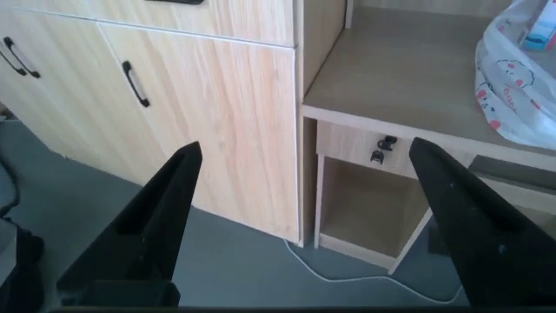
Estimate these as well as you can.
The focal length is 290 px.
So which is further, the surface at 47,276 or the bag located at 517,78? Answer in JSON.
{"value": "surface at 47,276"}
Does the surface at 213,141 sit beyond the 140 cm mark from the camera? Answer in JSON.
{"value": false}
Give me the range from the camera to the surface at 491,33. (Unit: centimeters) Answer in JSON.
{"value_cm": 44.4}
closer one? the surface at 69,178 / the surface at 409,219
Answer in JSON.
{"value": "surface at 409,219"}
